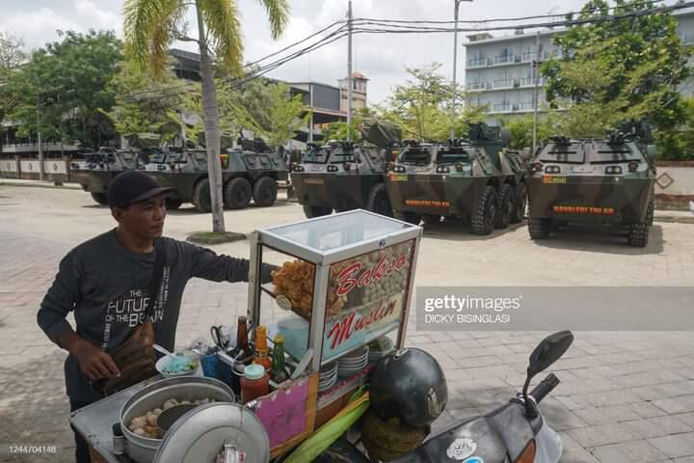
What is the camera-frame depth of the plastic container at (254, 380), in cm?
177.8
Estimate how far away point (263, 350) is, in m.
1.962
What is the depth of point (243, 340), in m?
2.229
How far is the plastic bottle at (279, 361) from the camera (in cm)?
202.5
